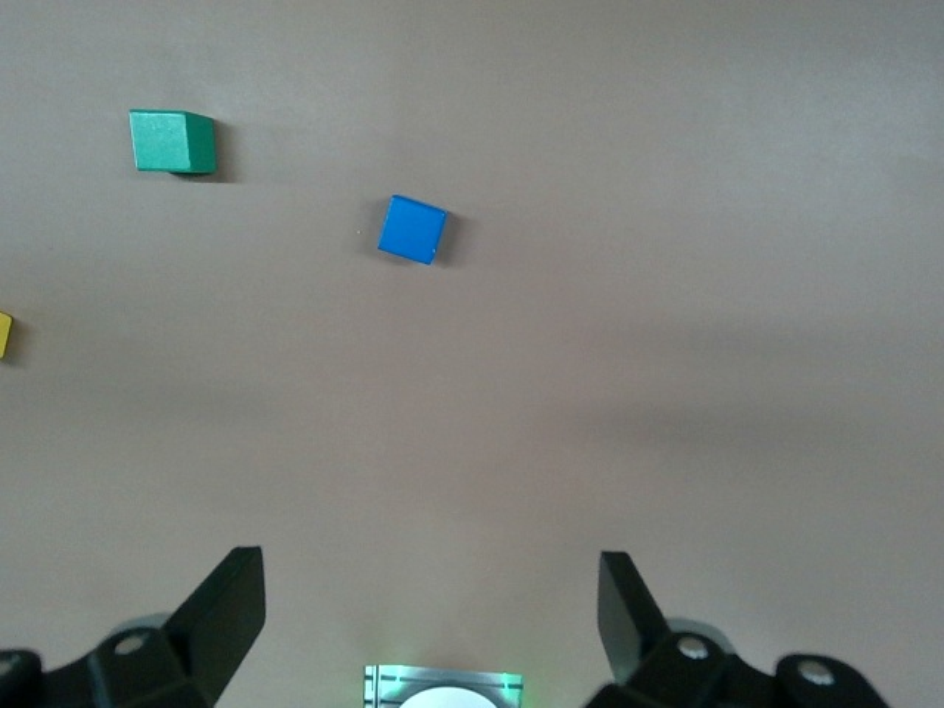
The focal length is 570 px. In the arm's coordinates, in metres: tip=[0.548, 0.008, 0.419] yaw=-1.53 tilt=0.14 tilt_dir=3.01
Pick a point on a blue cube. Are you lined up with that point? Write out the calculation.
Blue cube: pixel (415, 224)
Where the gripper would land: (470, 310)
Error right in the image ≈ -0.048 m
Error up in the image ≈ 0.085 m
Image right, in the arm's axes = (cos(yaw), sin(yaw)) = (cos(-1.53), sin(-1.53)) = (0.041, -0.999)
Image up, in the arm's axes = (-sin(yaw), cos(yaw)) = (0.999, 0.041)
Move = error right · image right + error up · image up = -0.048 · (0.041, -0.999) + 0.085 · (0.999, 0.041) = (0.083, 0.051) m
Goal = tip + move = (0.548, 0.008) + (0.083, 0.051) = (0.631, 0.059) m
Length of the move = √(0.083² + 0.051²) = 0.097 m
Lined up (within 0.02 m)? 0.097 ≥ 0.02, so no
